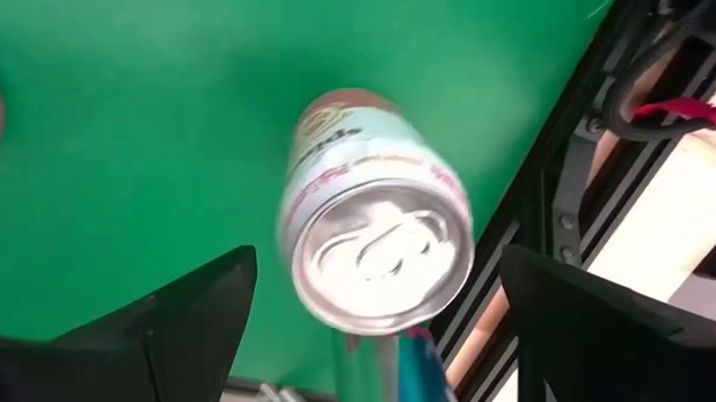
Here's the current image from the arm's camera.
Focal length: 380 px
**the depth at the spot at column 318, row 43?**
20.1 cm

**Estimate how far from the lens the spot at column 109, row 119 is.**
20.6 cm

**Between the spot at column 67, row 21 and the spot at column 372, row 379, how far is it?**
22.6 cm

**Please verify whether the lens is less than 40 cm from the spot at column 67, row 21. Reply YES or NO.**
YES

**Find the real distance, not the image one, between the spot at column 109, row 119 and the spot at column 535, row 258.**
22.3 cm

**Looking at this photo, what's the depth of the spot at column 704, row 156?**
25.1 cm

